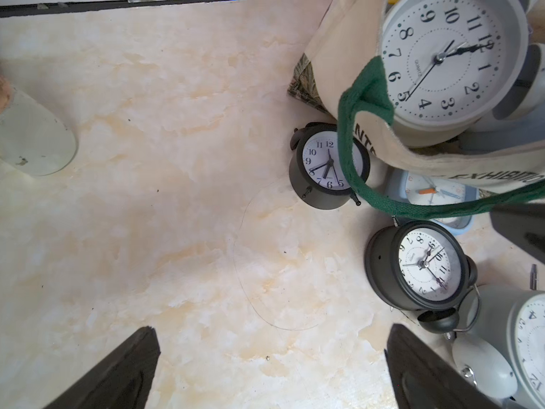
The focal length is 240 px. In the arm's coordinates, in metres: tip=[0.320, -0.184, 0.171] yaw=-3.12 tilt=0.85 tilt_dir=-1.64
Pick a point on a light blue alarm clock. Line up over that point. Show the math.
Light blue alarm clock: pixel (416, 189)
Going straight down, the gripper lands at: (252, 319)
Gap right in the image ≈ 0.188 m
Gap up in the image ≈ 0.129 m
Image right, in the arm's axes = (cos(yaw), sin(yaw)) = (cos(-3.12), sin(-3.12)) = (-1.000, -0.022)
Image up, in the arm's axes = (-sin(yaw), cos(yaw)) = (0.022, -1.000)
Move = gap right × image right + gap up × image up = 0.188 × (-1.000, -0.022) + 0.129 × (0.022, -1.000) = (-0.185, -0.133) m
Goal = tip + move = (0.320, -0.184) + (-0.185, -0.133) = (0.135, -0.317) m
Length of the move = √((-0.185)² + (-0.133)²) = 0.228 m
Already lined up (within 0.02 m)? 0.228 ≥ 0.02, so no
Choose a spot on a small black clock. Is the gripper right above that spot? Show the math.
Small black clock: pixel (421, 273)
Going straight down, the gripper lands at: (252, 319)
Gap right in the image ≈ 0.166 m
Gap up in the image ≈ 0.039 m
Image right, in the arm's axes = (cos(yaw), sin(yaw)) = (cos(-3.12), sin(-3.12)) = (-1.000, -0.022)
Image up, in the arm's axes = (-sin(yaw), cos(yaw)) = (0.022, -1.000)
Move = gap right × image right + gap up × image up = 0.166 × (-1.000, -0.022) + 0.039 × (0.022, -1.000) = (-0.165, -0.043) m
Goal = tip + move = (0.320, -0.184) + (-0.165, -0.043) = (0.155, -0.227) m
Length of the move = √((-0.165)² + (-0.043)²) = 0.171 m
Lined up (within 0.02 m)? 0.171 ≥ 0.02, so no
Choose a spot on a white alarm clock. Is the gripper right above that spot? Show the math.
White alarm clock: pixel (454, 45)
Going straight down, the gripper lands at: (252, 319)
Gap right in the image ≈ 0.148 m
Gap up in the image ≈ 0.188 m
Image right, in the arm's axes = (cos(yaw), sin(yaw)) = (cos(-3.12), sin(-3.12)) = (-1.000, -0.022)
Image up, in the arm's axes = (-sin(yaw), cos(yaw)) = (0.022, -1.000)
Move = gap right × image right + gap up × image up = 0.148 × (-1.000, -0.022) + 0.188 × (0.022, -1.000) = (-0.144, -0.191) m
Goal = tip + move = (0.320, -0.184) + (-0.144, -0.191) = (0.176, -0.375) m
Length of the move = √((-0.144)² + (-0.191)²) = 0.239 m
Lined up (within 0.02 m)? 0.239 ≥ 0.02, so no
